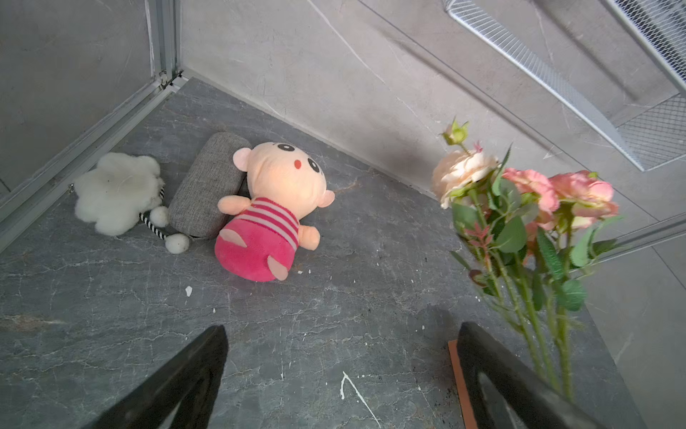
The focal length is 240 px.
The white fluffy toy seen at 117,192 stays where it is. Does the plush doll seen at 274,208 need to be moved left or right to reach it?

left

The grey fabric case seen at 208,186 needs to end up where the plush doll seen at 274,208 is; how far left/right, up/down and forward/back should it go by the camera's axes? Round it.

right by 9 cm, down by 3 cm, back by 1 cm

